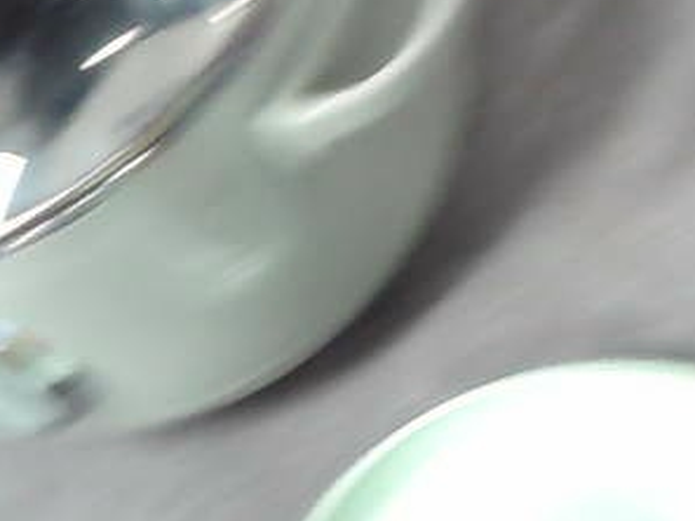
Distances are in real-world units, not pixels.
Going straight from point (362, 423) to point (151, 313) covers 94 millimetres.
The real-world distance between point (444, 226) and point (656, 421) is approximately 108 millimetres.
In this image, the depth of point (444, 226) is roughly 376 millimetres.
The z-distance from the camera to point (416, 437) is 317 millimetres.
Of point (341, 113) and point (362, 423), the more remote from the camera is point (362, 423).
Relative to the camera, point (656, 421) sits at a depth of 303 millimetres.
